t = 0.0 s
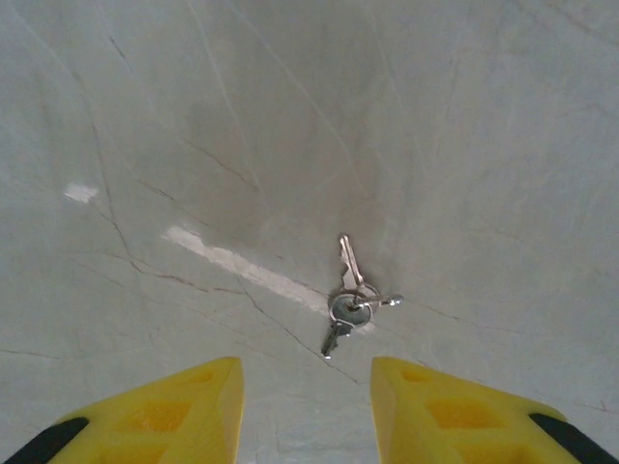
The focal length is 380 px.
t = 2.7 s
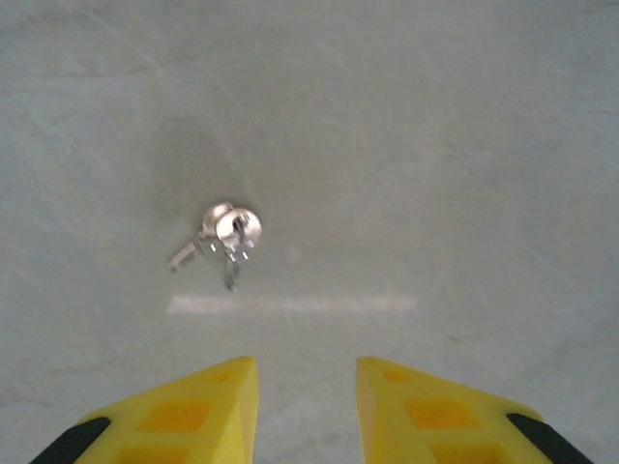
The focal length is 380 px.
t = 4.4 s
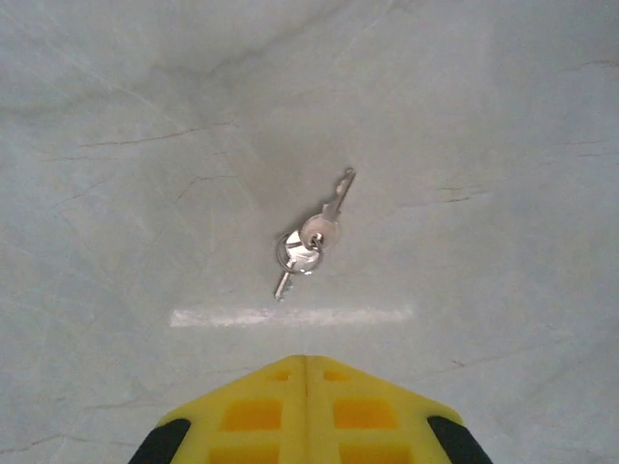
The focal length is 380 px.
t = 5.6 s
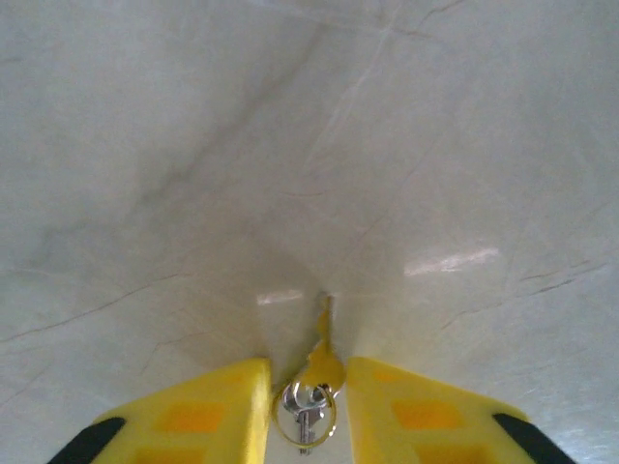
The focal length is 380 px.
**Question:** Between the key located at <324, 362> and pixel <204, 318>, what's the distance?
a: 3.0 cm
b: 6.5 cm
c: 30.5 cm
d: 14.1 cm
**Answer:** a

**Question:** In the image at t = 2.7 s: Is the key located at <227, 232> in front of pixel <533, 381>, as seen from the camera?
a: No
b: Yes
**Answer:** b

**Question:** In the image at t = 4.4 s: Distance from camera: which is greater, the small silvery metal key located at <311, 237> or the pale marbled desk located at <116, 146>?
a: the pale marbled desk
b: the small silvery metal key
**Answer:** b

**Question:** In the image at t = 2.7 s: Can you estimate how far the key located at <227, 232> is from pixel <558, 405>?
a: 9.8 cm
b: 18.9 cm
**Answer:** b

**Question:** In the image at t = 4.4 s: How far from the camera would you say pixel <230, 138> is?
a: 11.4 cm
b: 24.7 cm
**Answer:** a

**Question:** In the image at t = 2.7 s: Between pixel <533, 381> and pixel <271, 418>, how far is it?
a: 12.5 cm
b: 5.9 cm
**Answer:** a

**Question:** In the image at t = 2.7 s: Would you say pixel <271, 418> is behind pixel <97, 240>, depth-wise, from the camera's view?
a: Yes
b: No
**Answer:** a

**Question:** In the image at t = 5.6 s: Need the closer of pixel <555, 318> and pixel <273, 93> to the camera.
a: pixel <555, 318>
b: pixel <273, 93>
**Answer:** b

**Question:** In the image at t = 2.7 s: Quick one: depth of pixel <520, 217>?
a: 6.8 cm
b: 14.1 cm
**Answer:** b

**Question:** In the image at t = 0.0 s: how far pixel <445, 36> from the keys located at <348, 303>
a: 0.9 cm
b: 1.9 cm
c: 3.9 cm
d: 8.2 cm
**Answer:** d

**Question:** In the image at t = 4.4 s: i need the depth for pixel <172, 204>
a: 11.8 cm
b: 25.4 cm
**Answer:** a

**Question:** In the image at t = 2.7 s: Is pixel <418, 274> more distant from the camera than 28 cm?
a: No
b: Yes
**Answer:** a

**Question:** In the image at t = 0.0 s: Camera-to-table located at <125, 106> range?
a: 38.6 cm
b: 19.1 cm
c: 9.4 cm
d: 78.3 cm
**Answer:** c

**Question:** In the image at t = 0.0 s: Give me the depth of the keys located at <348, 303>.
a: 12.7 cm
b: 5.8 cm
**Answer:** a

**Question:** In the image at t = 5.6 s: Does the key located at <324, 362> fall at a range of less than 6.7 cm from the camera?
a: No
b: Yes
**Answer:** a

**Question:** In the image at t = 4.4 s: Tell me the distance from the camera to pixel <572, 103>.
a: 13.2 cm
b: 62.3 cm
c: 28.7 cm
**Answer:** a

